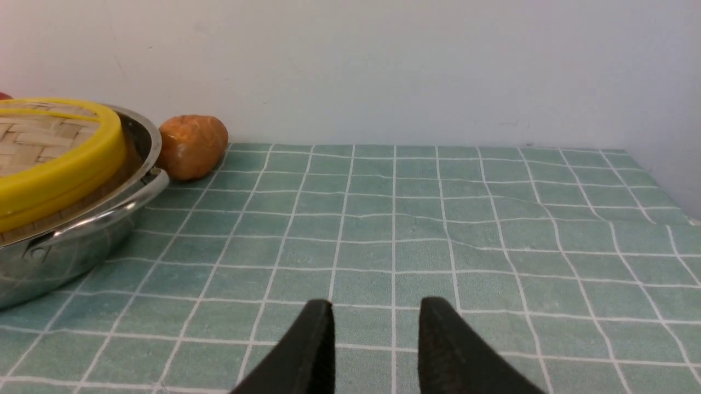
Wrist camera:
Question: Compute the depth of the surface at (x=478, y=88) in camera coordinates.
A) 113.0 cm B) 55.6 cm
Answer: B)

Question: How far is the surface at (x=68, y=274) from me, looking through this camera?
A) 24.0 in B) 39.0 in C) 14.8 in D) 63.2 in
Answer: C)

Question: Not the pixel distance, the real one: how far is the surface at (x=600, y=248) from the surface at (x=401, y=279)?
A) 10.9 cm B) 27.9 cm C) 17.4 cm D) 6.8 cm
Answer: C)

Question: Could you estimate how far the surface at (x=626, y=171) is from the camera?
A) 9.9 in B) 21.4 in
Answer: B)

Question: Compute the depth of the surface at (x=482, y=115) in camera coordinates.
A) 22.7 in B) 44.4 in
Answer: A)

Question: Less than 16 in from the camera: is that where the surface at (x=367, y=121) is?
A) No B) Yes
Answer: A)

